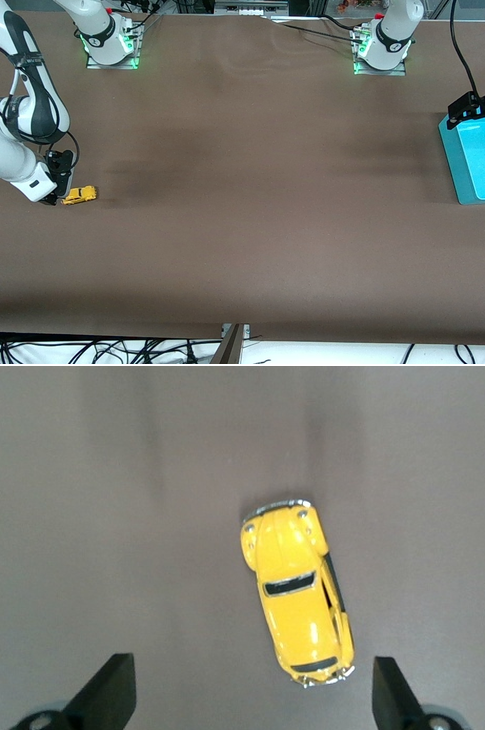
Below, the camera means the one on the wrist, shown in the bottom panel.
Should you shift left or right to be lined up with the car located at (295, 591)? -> In the photo, the car located at (295, 591) is found to the right of the gripper.
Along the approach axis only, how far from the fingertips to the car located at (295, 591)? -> The approach depth from the fingertips to the car located at (295, 591) is about 2.0 inches.
